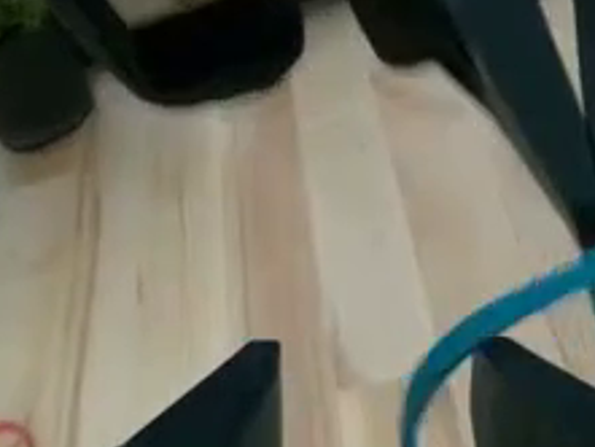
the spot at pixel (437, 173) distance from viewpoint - 0.423 metres
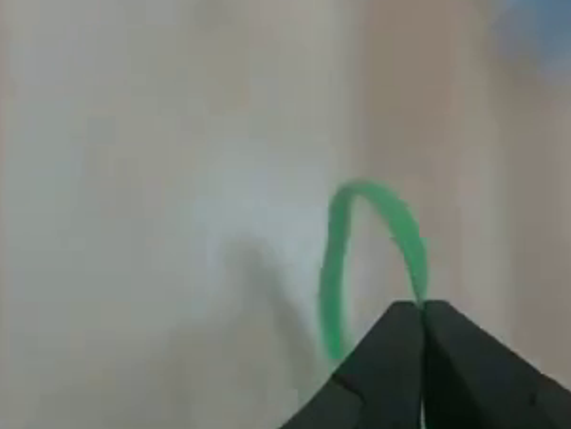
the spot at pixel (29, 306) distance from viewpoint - 0.143 metres
